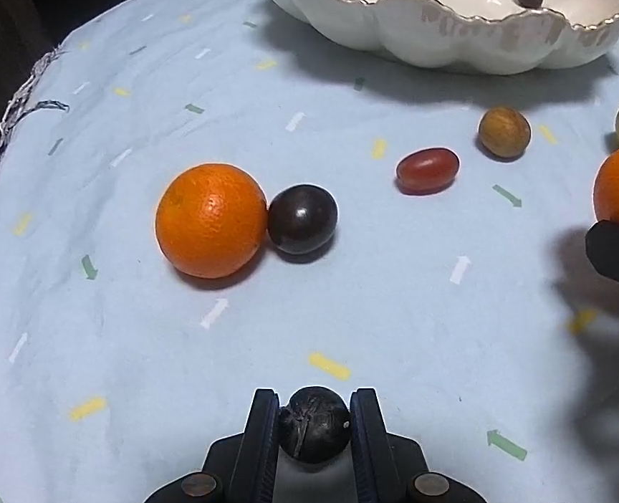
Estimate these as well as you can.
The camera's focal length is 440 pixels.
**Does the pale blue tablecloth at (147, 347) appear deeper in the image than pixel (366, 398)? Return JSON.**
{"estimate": true}

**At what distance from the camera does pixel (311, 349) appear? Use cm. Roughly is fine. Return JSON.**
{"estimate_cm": 15}

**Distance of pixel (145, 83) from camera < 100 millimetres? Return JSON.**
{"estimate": false}

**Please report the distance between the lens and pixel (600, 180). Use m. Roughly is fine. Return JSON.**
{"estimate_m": 0.12}

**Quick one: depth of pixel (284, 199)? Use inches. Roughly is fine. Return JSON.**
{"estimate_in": 7}

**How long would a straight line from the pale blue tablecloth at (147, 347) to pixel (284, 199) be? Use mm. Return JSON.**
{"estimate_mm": 77}

